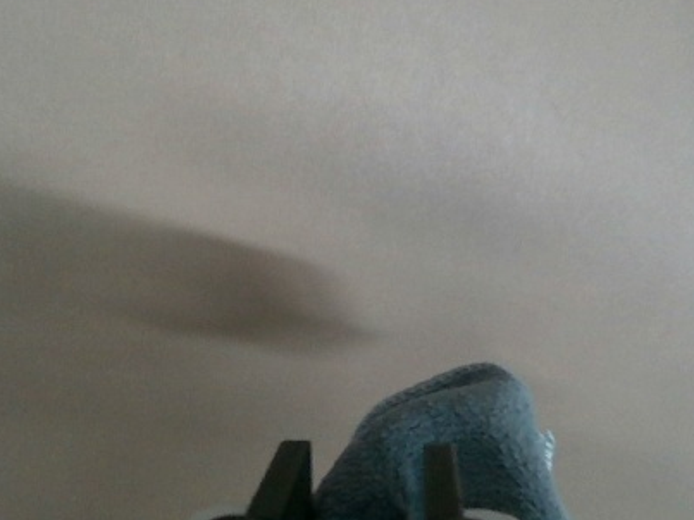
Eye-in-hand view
Find the distance between the surface at (x=133, y=424) and the surface at (x=386, y=57).
roughly 21.3 cm
Work out how far the surface at (x=59, y=112) is from the camera's viewpoint.
roughly 27.8 cm
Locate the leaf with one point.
no leaf in view
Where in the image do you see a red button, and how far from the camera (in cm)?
red button not found
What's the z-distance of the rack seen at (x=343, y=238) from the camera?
rack not found
Tell me the distance from the viewpoint to the towel seen at (x=457, y=422).
roughly 17.8 cm
